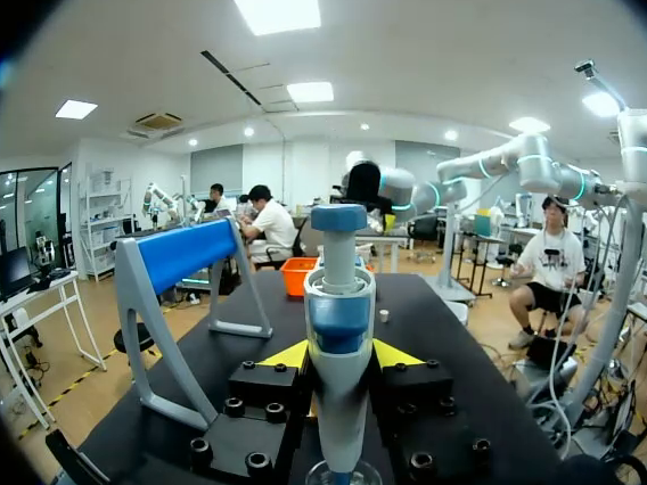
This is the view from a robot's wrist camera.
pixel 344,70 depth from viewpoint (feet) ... 8
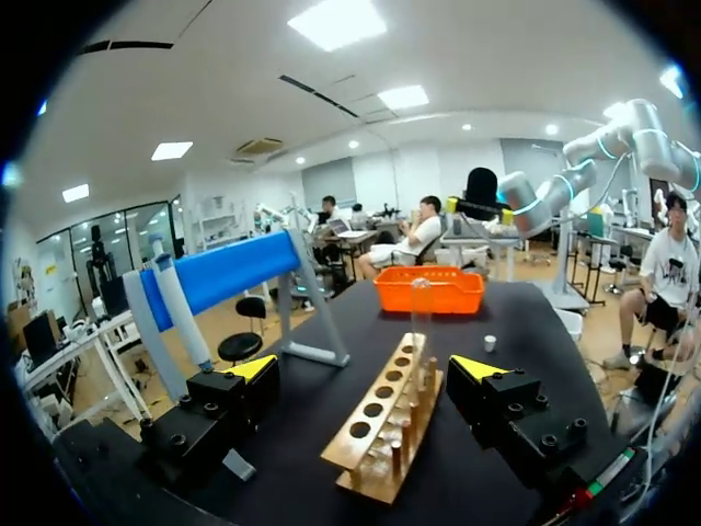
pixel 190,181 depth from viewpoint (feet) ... 11
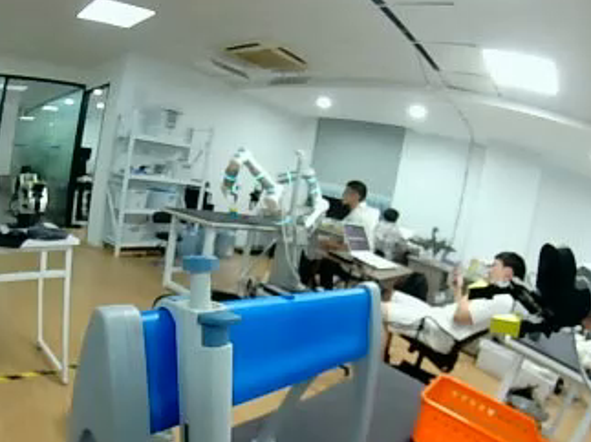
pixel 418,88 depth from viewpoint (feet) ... 13
